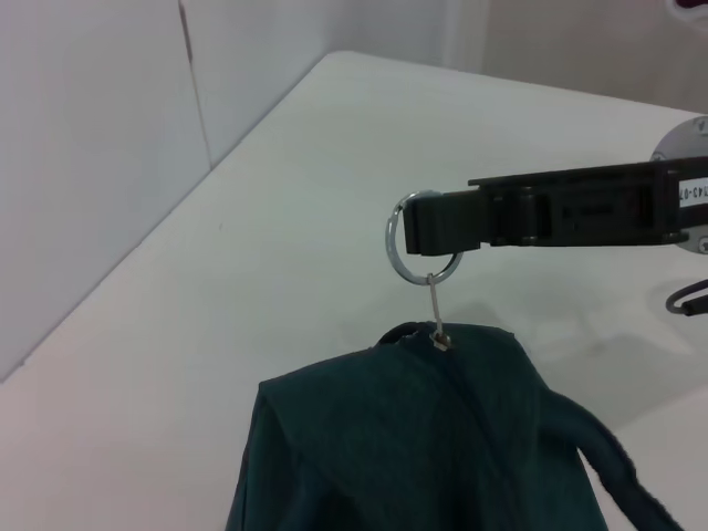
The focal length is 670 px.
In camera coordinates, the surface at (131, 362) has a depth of 18 in.
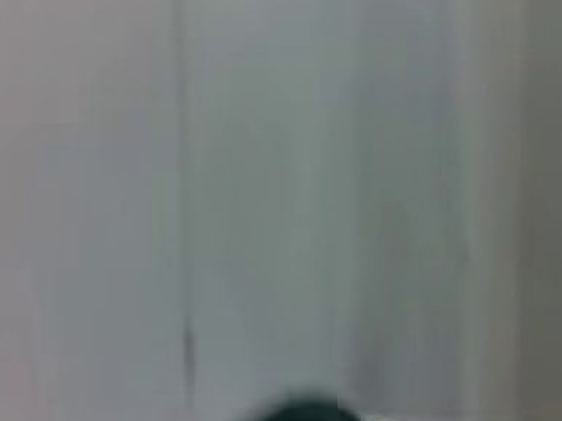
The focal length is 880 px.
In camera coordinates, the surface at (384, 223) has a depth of 40 in.
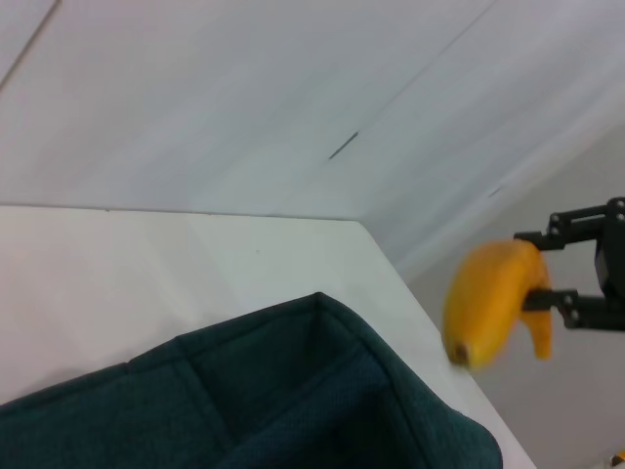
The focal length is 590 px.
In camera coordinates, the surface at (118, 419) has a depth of 13 in.
